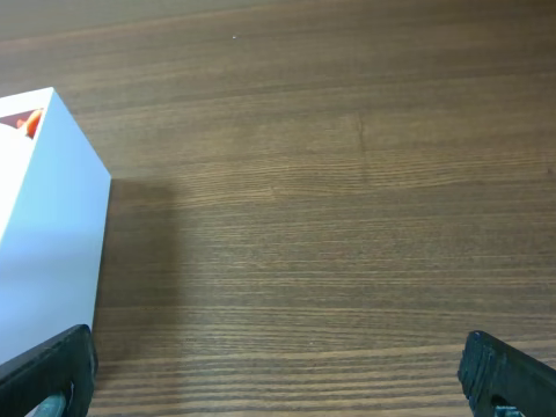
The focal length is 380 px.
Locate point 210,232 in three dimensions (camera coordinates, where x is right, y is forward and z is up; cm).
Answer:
(-5.0, 28.2, -1.8)

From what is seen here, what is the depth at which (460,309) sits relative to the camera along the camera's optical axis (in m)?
0.221

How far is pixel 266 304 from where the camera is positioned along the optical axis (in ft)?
0.783

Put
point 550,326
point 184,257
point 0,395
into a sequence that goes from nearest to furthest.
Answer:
point 0,395 < point 550,326 < point 184,257

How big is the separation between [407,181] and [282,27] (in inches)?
12.09

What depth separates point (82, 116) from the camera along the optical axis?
40.8 centimetres

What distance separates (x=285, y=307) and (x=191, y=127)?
21.4cm

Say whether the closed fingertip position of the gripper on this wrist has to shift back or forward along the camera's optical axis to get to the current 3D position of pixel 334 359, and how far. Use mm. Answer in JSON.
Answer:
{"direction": "forward", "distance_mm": 117}

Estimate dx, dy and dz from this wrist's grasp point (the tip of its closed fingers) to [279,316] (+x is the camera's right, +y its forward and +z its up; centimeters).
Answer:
(0.0, 13.7, -3.2)

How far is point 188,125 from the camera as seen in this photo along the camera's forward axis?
373mm

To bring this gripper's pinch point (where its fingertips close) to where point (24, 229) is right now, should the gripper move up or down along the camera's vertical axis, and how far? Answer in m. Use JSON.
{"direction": "up", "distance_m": 0.023}

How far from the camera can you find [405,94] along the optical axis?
363 mm

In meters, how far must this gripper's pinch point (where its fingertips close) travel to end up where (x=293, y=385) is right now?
0.127

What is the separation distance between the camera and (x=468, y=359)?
93 millimetres

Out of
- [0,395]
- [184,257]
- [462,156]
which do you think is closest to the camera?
[0,395]

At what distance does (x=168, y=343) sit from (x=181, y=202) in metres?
0.116

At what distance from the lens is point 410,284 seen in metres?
0.235

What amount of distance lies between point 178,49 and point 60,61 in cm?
16.4

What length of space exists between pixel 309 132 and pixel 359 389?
22.0cm

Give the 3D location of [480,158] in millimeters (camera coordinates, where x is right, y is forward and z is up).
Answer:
(162, 297, 40)

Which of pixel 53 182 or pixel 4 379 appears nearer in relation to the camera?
pixel 4 379

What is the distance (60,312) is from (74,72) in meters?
0.376

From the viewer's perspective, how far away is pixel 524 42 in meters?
0.395

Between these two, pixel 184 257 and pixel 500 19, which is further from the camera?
pixel 500 19

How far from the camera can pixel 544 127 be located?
30.9cm

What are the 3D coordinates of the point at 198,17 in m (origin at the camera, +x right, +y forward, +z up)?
(-0.114, 0.538, 0.274)

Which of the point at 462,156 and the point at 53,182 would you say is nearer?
the point at 53,182
